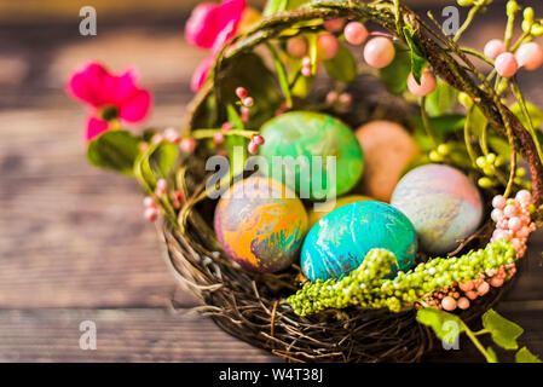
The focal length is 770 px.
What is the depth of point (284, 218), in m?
0.377
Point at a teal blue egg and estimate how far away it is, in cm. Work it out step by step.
Location: (357, 240)
Edges: (301, 253), (412, 226)
Size in pixels = √((412 − 301)² + (253 − 226)²) = 114 px
True size ≈ 5.3 cm
Distance from the camera = focal length × true size ÷ size in pixels = 770 × 5.3 ÷ 114 = 35.8 cm
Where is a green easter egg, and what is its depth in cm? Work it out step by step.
Location: (312, 154)
Edges: (261, 132), (360, 175)
Size in pixels = √((360 − 261)² + (175 − 132)²) = 108 px
True size ≈ 5.6 cm
Distance from the camera = focal length × true size ÷ size in pixels = 770 × 5.6 ÷ 108 = 39.9 cm
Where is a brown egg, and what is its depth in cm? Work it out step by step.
Location: (383, 156)
Edges: (379, 200), (388, 121)
Size in pixels = √((388 − 379)² + (200 − 121)²) = 80 px
True size ≈ 4.3 cm
Distance from the camera = focal length × true size ÷ size in pixels = 770 × 4.3 ÷ 80 = 41.4 cm
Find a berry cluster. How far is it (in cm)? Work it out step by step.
Location: (403, 283)
Edges: (289, 302), (514, 256)
Size in pixels = √((514 − 289)² + (302 − 256)²) = 230 px
True size ≈ 9.4 cm
Distance from the camera = focal length × true size ÷ size in pixels = 770 × 9.4 ÷ 230 = 31.5 cm
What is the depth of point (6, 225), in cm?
47.4
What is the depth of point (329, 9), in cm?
34.6
